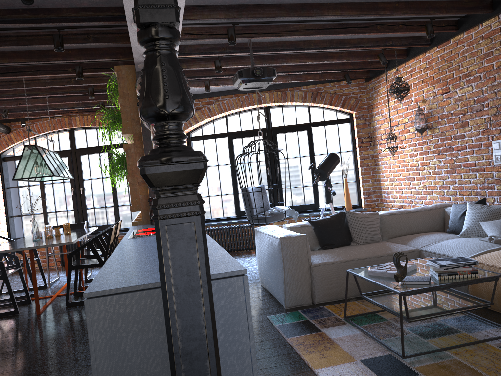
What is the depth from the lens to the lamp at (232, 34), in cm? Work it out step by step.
Edge pixels: (231, 25), (233, 45)
Actual size across the line of sight ≈ 20.0 cm
Apparent size = sqrt((233 - 231)^2 + (45 - 25)^2) = 20 px
Focal length ≈ 430 px
Depth = focal length * actual size / apparent size = 430 * 20.0 / 20 = 430.0 cm
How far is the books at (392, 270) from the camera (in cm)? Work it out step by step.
Edge pixels: (368, 269), (416, 271)
Actual size across the line of sight ≈ 35.8 cm
Apparent size = sqrt((416 - 368)^2 + (271 - 269)^2) = 48 px
Depth = focal length * actual size / apparent size = 430 * 35.8 / 48 = 320.7 cm
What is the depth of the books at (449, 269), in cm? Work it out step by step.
Edge pixels: (432, 269), (472, 268)
Actual size across the line of sight ≈ 26.9 cm
Apparent size = sqrt((472 - 432)^2 + (269 - 268)^2) = 40 px
Depth = focal length * actual size / apparent size = 430 * 26.9 / 40 = 289.2 cm
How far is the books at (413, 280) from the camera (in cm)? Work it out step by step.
Edge pixels: (401, 280), (430, 280)
Actual size across the line of sight ≈ 18.8 cm
Apparent size = 430 - 401 = 29 px
Depth = focal length * actual size / apparent size = 430 * 18.8 / 29 = 278.8 cm
